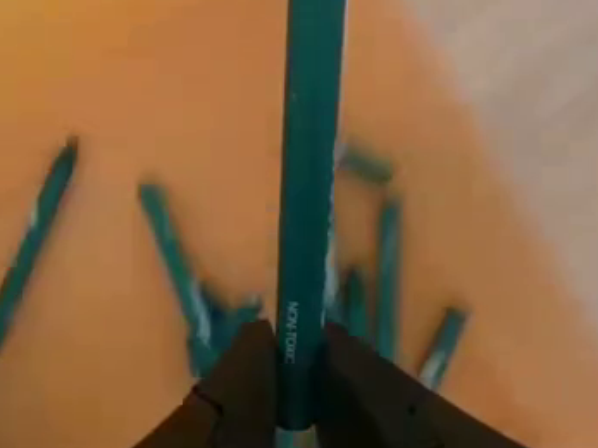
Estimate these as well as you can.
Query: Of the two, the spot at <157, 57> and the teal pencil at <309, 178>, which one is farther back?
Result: spot at <157, 57>
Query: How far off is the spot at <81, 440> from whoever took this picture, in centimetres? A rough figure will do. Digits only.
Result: 20
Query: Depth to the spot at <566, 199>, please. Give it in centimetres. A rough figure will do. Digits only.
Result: 22
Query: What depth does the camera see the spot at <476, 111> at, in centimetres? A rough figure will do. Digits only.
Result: 22
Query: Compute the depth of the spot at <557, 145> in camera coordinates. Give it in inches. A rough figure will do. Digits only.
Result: 9
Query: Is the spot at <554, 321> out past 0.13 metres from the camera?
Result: yep
